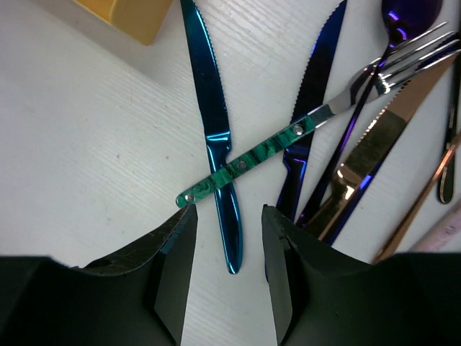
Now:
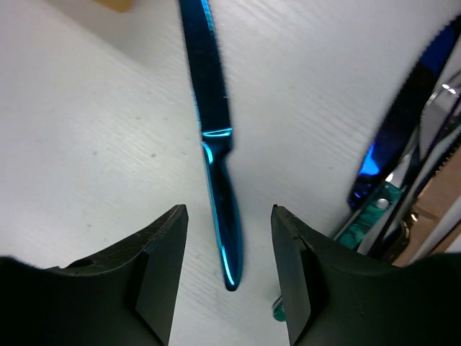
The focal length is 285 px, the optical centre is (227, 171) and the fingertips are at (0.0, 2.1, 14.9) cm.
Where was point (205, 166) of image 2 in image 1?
[210, 166]
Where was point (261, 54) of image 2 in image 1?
[253, 76]
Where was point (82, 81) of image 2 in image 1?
[111, 97]
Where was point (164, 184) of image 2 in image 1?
[175, 181]
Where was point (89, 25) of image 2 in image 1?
[120, 55]
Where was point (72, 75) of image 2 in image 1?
[103, 93]
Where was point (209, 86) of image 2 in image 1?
[212, 100]
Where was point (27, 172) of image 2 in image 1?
[59, 173]
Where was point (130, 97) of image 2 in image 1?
[150, 110]
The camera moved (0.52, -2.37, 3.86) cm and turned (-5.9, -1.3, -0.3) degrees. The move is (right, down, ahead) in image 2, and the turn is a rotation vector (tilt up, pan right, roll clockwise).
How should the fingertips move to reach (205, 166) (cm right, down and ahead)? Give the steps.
Same point in image 1: (210, 166)
Lens distortion: small
Without the rotation = (210, 166) rotated by (5.9, 1.3, 0.3) degrees = (216, 136)
Parallax in y = 136 - 166 = -30 px
Pixels from centre = 136 - 171 = -35 px
Depth = (focal length · move down - pixels from centre · move ahead) / parallax = (285 · (-2.37) - (-35) · 3.86) / (-30) = (-675.45 - (-135.1)) / (-30) = -540.35 / (-30) = 18.0 cm
Right of the camera = (x - centre x) · depth / focal length = (205 - 227) · 18.0 / 285 = -1.4 cm
Down from the camera = (y - centre y) · depth / focal length = (166 - 171) · 18.0 / 285 = -0.3 cm
Offset = (right, down, depth) - fingertips = (-1.4, -0.3, 18.0) - (0.0, 2.1, 14.9) = (-1.4, -2.4, 3.1) cm
Between the fingers? no
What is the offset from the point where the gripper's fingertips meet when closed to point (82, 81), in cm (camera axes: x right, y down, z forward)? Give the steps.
Same point in image 1: (111, 97)
Lens distortion: small
Without the rotation = (111, 97) rotated by (5.9, 1.3, 0.3) degrees = (115, 65)
Parallax in x = 115 - 82 = 33 px
Pixels from centre = 115 - 227 = -112 px
Depth = (focal length · move right - pixels from centre · move ahead) / parallax = (285 · 0.52 - (-112) · 3.86) / 33 = (148.2 - (-432.32)) / 33 = 580.52 / 33 = 17.6 cm
Right of the camera ≈ -9.1 cm
Down from the camera ≈ -5.7 cm
Offset = (right, down, depth) - fingertips = (-9.1, -5.7, 17.6) - (0.0, 2.1, 14.9) = (-9.1, -7.8, 2.7) cm
Between the fingers? no
